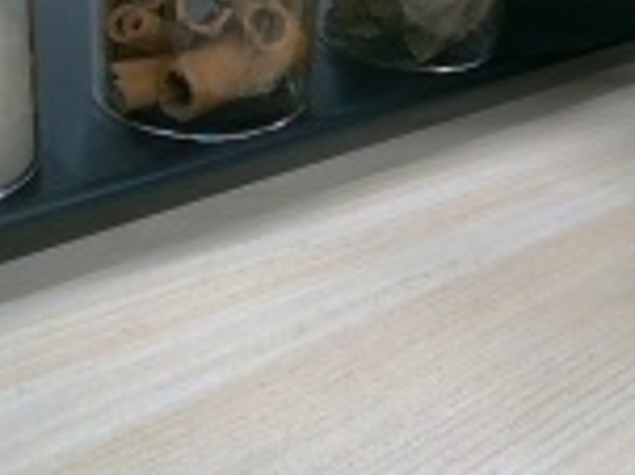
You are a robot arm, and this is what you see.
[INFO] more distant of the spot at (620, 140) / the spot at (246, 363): The spot at (620, 140)
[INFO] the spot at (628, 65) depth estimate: 43.6 centimetres
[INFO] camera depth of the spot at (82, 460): 19.9 centimetres
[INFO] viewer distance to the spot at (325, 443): 21.2 centimetres
